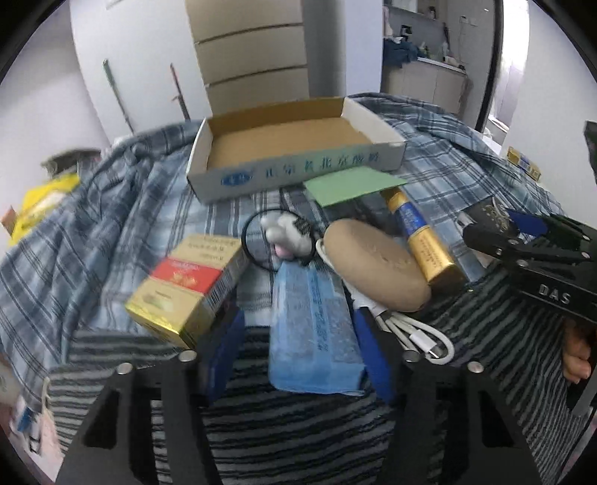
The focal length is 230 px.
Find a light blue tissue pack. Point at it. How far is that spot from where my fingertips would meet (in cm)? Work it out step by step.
Where the fingertips would meet: at (298, 311), depth ≈ 13.1 cm
Light blue tissue pack: at (313, 328), depth ≈ 10.3 cm
Forward = object depth - fingertip depth = 10.3 - 13.1 = -2.8 cm
Right of the fingertips ≈ 0.7 cm
Down from the fingertips ≈ 0.1 cm
Distance = √(forward² + right² + down²) = √((-2.8)² + 0.7² + 0.1²) = 2.9 cm
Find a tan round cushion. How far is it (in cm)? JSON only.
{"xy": [373, 265], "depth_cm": 11.2}
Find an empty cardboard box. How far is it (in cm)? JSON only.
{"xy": [298, 172], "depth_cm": 22.2}
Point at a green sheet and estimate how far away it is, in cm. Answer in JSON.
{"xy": [350, 184], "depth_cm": 18.2}
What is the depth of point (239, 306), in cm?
15.7
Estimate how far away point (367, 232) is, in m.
0.15
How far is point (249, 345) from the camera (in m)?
0.12
